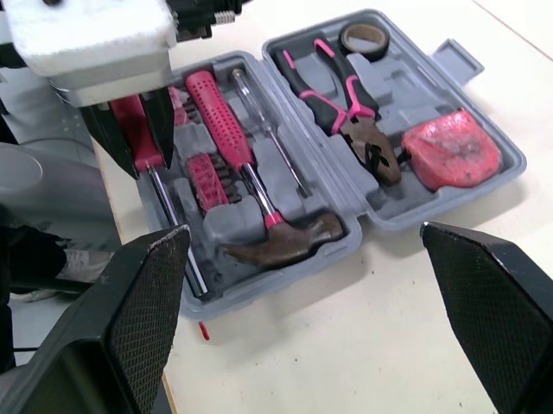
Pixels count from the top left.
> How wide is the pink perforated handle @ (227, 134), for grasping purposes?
2.1 cm
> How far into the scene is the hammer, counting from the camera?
20.6 cm
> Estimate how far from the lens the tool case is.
27.0 cm
